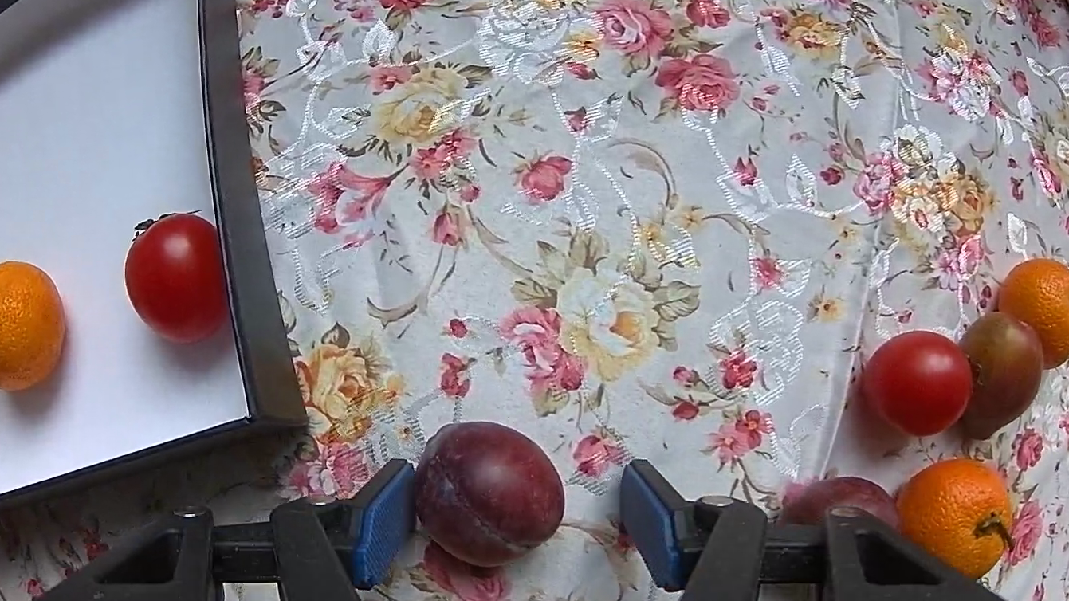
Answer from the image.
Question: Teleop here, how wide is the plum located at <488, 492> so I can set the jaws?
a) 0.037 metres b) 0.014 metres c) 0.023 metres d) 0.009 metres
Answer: a

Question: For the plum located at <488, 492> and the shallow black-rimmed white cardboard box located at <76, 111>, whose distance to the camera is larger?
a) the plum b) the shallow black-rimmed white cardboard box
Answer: b

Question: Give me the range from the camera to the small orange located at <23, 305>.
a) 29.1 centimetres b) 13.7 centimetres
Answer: b

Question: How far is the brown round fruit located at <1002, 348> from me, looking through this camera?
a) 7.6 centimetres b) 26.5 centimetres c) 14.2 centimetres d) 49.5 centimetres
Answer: c

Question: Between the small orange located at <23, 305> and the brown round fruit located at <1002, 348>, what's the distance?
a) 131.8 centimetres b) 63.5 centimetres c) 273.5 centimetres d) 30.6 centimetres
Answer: d

